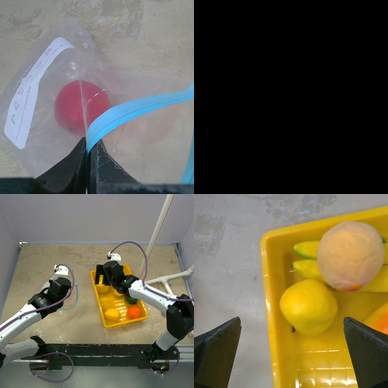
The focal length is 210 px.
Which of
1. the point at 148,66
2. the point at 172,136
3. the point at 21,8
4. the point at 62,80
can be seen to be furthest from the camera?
the point at 21,8

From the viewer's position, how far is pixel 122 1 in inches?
14.52

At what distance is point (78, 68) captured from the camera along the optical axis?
360 mm

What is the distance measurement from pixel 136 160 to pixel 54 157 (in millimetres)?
130

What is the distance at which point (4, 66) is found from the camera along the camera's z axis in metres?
0.396

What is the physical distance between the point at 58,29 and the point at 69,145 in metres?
0.206

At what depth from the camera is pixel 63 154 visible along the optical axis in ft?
1.099

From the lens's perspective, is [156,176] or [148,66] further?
[148,66]

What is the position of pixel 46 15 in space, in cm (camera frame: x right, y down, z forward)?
(-9.4, -15.1, 39.9)

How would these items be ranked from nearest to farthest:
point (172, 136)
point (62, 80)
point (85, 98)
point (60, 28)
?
point (85, 98)
point (172, 136)
point (62, 80)
point (60, 28)

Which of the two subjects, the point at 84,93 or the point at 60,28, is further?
the point at 60,28

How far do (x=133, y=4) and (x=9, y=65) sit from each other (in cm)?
24.6

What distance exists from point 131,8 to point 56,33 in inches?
5.39

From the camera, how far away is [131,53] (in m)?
0.345

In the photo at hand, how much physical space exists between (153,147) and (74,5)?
0.283 metres

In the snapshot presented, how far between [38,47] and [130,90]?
187mm

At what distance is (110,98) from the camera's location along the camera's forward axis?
329 millimetres

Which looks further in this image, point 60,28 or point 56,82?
point 60,28

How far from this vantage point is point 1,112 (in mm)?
377

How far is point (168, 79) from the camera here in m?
0.323

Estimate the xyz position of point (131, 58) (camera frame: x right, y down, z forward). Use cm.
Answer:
(5.6, -6.2, 34.3)

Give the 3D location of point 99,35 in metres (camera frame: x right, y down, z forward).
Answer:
(0.005, -0.104, 0.365)

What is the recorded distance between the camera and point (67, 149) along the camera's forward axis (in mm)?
335
